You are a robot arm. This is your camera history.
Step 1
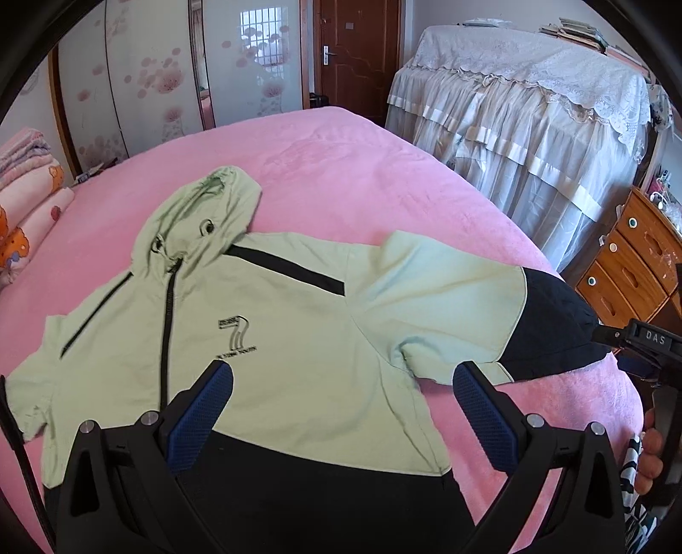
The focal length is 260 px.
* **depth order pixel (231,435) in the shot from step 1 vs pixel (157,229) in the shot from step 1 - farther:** pixel (157,229) in the shot from step 1
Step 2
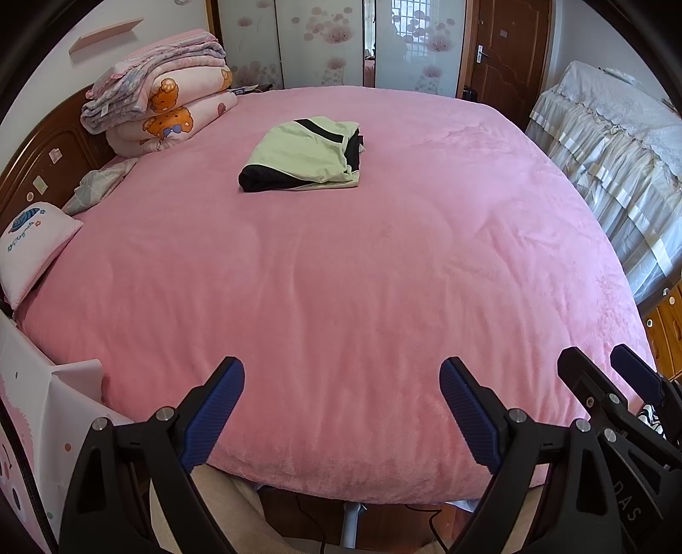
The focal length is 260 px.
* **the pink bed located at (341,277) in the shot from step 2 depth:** 33.2cm
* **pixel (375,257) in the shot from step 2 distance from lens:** 35.2cm
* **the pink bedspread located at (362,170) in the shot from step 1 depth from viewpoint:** 57.9cm
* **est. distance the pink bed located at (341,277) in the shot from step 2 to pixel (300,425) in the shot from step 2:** 18.5cm
